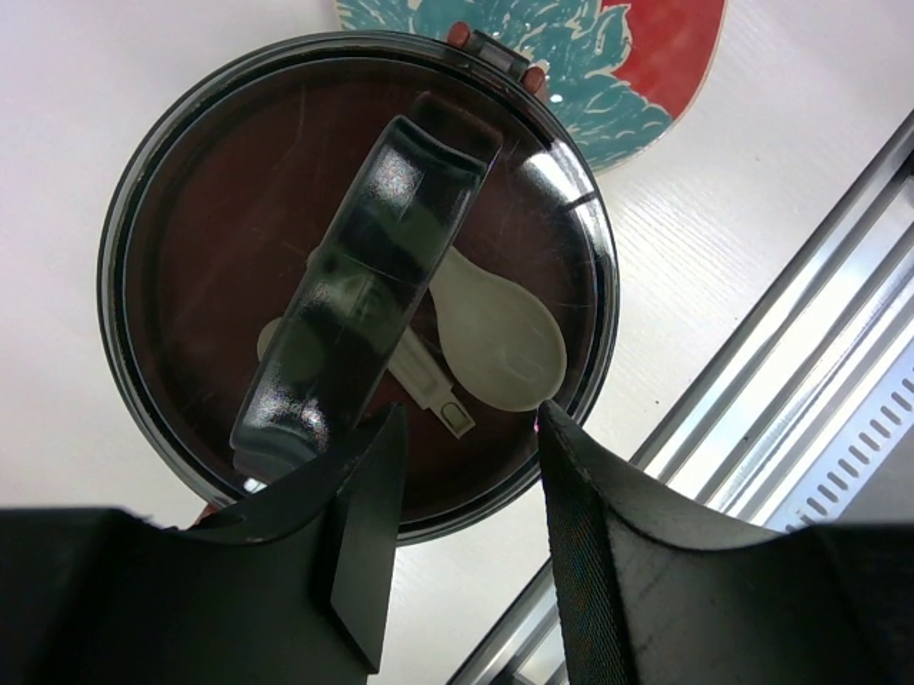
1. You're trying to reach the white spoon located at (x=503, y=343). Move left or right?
right
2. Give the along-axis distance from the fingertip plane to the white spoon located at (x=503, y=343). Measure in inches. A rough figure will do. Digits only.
1
